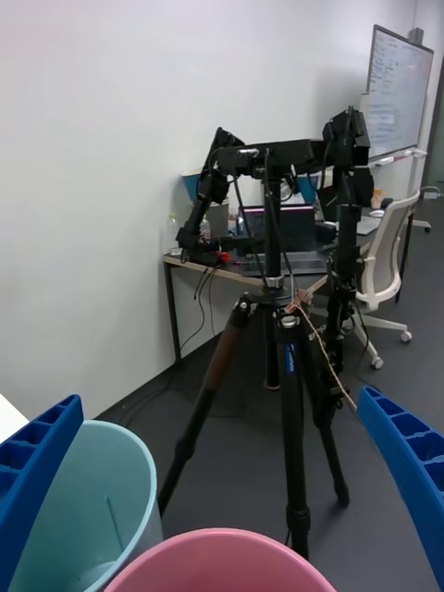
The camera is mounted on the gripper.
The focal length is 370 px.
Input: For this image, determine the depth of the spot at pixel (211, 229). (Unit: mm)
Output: 1780 millimeters
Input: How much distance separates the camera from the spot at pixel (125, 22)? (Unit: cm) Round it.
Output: 138 centimeters
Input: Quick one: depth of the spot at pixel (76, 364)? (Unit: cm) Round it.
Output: 161 centimeters
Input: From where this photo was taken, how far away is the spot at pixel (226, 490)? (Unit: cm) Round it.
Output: 140 centimeters
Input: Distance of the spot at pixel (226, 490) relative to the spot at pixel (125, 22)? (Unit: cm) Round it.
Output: 185 centimeters
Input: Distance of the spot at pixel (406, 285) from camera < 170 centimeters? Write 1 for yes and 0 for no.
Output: 0
